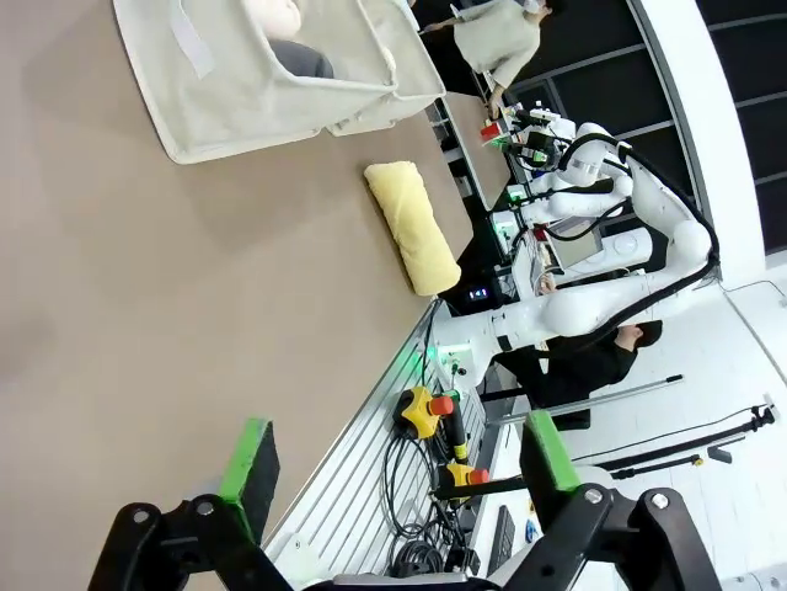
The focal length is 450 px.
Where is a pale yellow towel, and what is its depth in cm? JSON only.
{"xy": [412, 224], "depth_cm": 66.2}
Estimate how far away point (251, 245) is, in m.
0.418
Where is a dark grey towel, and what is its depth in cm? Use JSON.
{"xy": [301, 58], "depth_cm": 44.7}
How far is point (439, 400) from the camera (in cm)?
84.5
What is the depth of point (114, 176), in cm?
29.2
